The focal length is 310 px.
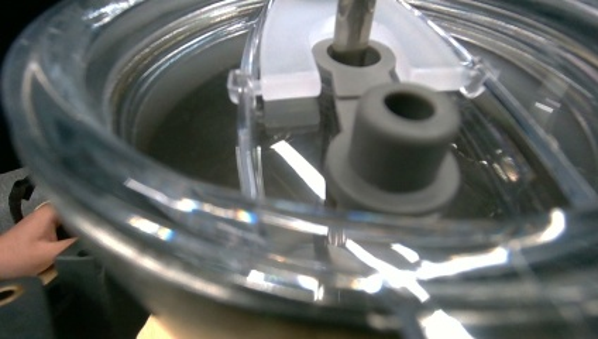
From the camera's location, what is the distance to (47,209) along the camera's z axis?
36.3 centimetres

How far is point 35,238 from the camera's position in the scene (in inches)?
13.58

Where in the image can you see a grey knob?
[398, 149]

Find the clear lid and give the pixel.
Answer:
(212, 212)

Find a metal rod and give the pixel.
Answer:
(353,21)
